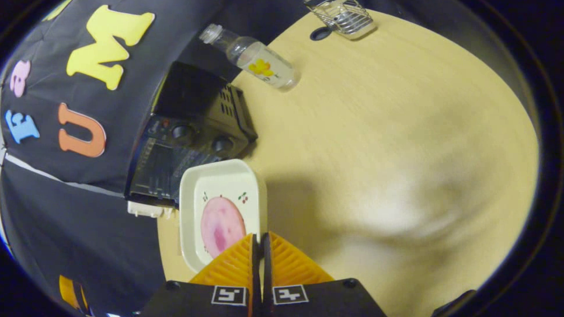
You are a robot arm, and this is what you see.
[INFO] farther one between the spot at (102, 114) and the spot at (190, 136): the spot at (102, 114)
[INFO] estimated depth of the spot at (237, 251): 0.108 m
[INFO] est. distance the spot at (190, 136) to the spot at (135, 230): 0.861 m
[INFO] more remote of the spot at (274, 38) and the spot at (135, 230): the spot at (135, 230)
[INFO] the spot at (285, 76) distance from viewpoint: 0.276 m
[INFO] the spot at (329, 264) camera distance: 0.192 m
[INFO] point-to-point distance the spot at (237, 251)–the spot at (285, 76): 0.273 m
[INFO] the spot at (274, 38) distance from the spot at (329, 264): 0.562 m
